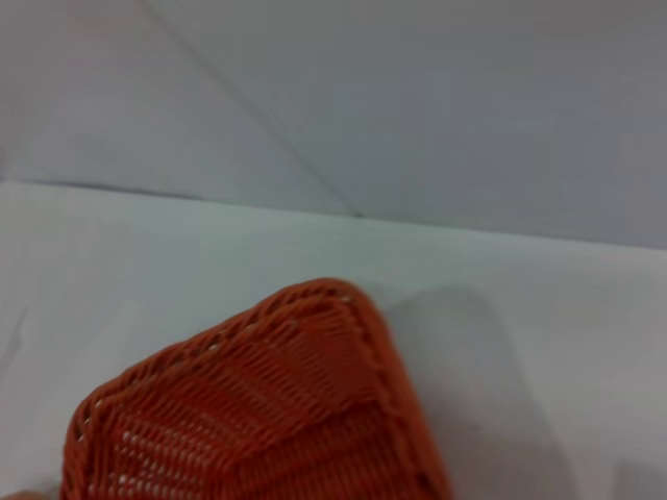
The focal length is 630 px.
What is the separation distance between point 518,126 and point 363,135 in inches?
3.42

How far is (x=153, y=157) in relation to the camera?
0.49 m

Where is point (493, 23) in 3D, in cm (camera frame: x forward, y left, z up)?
(22.1, -5.3, 7.9)

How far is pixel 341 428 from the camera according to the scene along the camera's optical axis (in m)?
0.38

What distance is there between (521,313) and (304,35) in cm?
19.3

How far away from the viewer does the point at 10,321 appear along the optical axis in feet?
2.04

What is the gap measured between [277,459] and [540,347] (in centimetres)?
17.4

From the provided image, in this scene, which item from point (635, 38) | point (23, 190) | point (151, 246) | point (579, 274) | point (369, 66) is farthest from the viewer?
point (23, 190)

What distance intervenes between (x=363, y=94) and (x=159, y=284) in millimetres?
301

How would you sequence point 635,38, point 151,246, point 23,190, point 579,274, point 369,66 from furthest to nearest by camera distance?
point 23,190 → point 151,246 → point 579,274 → point 369,66 → point 635,38

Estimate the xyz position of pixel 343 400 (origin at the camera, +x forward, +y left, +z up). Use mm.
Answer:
(381, -2, -90)

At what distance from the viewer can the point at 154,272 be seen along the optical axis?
1.770ft

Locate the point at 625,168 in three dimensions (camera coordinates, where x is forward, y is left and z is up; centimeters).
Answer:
(27.5, -12.3, 3.6)

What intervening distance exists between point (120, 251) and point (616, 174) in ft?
1.45

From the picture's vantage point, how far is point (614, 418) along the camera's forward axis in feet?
1.02

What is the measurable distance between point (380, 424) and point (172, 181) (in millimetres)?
281

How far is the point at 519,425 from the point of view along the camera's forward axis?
0.33 meters

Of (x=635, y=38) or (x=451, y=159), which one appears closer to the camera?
(x=635, y=38)

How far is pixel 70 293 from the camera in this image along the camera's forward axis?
1.937 feet

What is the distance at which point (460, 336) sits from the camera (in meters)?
0.37

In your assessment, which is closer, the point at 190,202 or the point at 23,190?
the point at 190,202

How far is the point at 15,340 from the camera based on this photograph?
60.4 centimetres

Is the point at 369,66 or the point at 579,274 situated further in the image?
the point at 579,274
